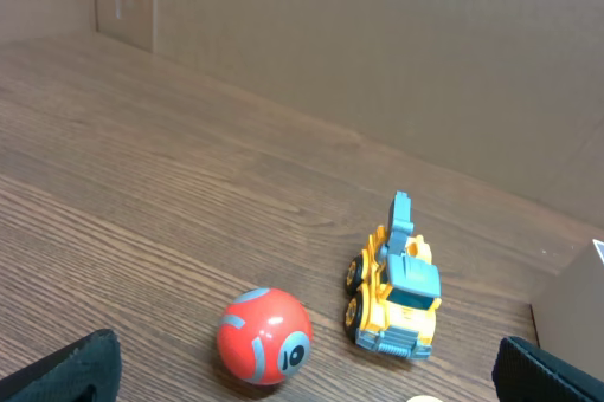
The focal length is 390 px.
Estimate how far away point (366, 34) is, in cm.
53.7
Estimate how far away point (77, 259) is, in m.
0.287
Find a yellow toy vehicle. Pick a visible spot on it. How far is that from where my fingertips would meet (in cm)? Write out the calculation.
Where the fingertips would meet: at (307, 350), depth ≈ 9.5 cm
Yellow toy vehicle: at (392, 278), depth ≈ 27.0 cm
Ahead = object depth - fingertip depth = 27.0 - 9.5 = 17.5 cm
Right of the fingertips ≈ 5.8 cm
Down from the fingertips ≈ 1.2 cm
Straight-line distance = √(ahead² + right² + down²) = √(17.5² + 5.8² + 1.2²) = 18.5 cm
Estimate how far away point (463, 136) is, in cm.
57.8
